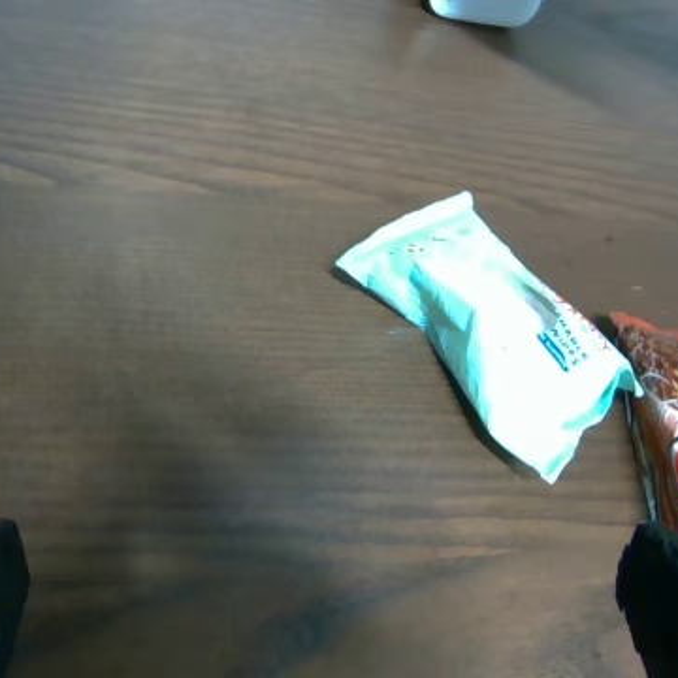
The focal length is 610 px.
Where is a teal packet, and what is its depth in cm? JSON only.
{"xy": [537, 368], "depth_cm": 22.9}
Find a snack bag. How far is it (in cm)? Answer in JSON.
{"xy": [677, 356], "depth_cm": 25.4}
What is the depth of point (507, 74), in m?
0.42
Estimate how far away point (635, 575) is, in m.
0.09
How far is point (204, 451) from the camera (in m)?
0.22
